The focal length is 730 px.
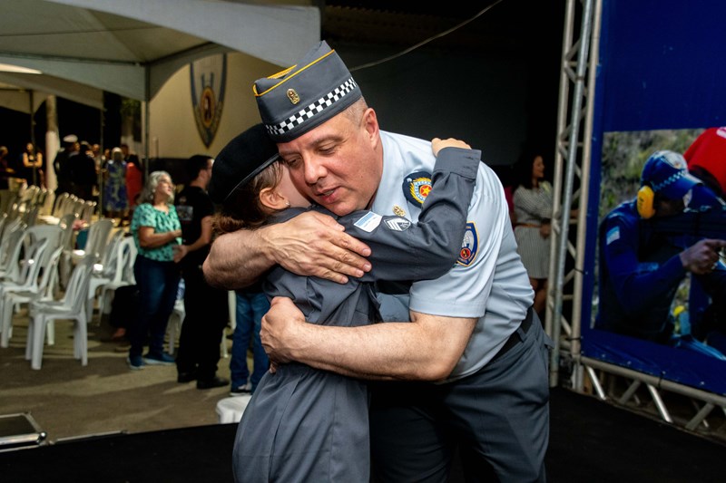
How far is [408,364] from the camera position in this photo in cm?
132

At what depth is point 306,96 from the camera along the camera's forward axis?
51.9 inches

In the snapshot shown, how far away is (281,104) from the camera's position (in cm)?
131

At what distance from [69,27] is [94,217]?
936 cm

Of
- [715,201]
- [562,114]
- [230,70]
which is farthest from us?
[230,70]

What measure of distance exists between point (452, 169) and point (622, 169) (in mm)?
2860

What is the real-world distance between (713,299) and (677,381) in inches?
18.8

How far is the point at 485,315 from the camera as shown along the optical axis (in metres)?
1.51

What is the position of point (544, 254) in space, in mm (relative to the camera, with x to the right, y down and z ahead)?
(1397, 98, 5672)

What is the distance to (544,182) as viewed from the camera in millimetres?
5762

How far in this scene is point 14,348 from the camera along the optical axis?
19.7 feet

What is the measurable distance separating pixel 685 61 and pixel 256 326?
2.88 m

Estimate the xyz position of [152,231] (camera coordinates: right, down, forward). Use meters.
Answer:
(-1.45, -0.07, 5.04)

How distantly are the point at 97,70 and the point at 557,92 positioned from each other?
472 centimetres

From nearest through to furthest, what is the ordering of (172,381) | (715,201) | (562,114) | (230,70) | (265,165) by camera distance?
(265,165)
(715,201)
(562,114)
(172,381)
(230,70)

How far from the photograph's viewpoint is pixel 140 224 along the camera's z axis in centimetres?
504

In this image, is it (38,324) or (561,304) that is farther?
(38,324)

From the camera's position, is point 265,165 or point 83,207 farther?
point 83,207

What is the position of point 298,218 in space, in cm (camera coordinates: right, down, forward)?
(-12, -4, 139)

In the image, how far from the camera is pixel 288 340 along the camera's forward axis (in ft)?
4.32

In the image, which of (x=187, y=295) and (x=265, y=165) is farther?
(x=187, y=295)

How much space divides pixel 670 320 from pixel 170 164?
6982 millimetres

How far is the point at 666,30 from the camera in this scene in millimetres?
3627
